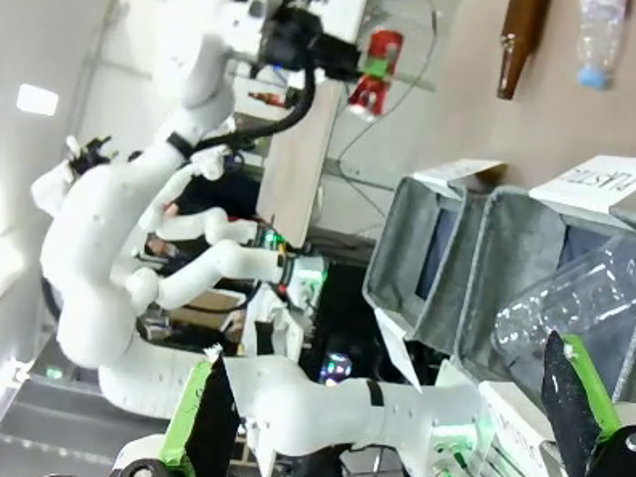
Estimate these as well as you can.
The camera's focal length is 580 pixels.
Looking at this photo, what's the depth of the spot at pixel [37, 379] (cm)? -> Roughly 447.7 cm.
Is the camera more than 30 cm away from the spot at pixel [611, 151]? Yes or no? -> Yes.
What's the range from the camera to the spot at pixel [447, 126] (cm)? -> Roughly 95.9 cm.
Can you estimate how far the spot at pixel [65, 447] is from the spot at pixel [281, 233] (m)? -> Roughly 2.995 m.
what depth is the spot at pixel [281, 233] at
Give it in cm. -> Roughly 221.5 cm.
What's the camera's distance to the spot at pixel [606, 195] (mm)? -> Roughly 442 mm.
